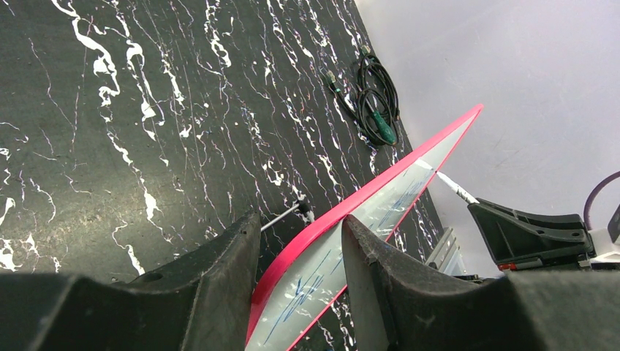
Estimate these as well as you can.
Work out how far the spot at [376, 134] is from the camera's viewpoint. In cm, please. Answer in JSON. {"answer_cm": 70.3}
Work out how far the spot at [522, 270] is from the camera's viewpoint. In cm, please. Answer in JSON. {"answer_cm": 39.5}
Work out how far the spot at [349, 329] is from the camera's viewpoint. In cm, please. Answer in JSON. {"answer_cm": 50.5}
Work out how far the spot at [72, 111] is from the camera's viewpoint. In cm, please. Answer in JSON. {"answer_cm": 30.3}
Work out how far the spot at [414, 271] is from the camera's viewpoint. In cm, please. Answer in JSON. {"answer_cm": 7.9}
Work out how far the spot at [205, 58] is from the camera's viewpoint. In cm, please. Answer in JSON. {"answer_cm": 43.9}
